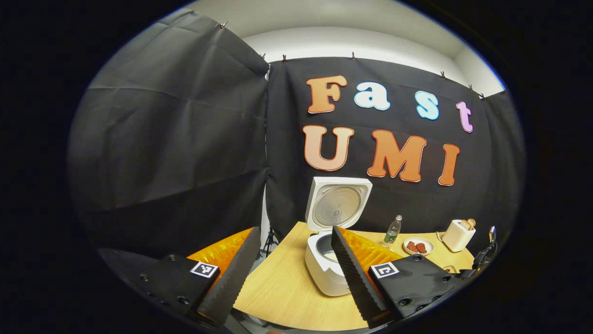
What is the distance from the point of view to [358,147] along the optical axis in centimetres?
84.8

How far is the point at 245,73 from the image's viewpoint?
0.781 metres

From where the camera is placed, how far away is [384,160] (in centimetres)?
78.9

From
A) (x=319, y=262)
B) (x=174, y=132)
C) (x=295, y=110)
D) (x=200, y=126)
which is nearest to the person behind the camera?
(x=319, y=262)

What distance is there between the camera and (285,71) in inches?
39.11

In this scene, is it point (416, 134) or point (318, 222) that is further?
point (416, 134)

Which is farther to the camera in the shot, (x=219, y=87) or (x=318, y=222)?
(x=219, y=87)

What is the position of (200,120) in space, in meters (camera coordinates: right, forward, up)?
(-0.421, 0.549, 0.230)

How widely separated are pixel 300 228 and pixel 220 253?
2.686 ft

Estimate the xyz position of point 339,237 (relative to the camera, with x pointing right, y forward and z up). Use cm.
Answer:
(3.8, 11.8, -7.0)

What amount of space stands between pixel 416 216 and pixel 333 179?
0.753 metres

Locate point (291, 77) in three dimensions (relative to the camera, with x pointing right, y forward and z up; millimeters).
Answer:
(-33, 988, 776)

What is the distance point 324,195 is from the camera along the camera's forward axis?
468mm

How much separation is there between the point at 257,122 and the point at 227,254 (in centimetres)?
98.9

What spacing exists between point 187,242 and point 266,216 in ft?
2.342

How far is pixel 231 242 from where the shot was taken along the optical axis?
107 millimetres

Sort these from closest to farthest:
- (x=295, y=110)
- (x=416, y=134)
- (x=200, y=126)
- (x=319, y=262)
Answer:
(x=319, y=262) < (x=200, y=126) < (x=416, y=134) < (x=295, y=110)

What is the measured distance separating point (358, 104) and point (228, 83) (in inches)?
30.86

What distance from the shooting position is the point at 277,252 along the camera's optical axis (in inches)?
22.63

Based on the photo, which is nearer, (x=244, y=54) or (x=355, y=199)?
(x=355, y=199)

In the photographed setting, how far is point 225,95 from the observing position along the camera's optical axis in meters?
0.667

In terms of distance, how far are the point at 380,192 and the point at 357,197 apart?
0.412 metres

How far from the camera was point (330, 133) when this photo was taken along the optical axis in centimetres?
90.8
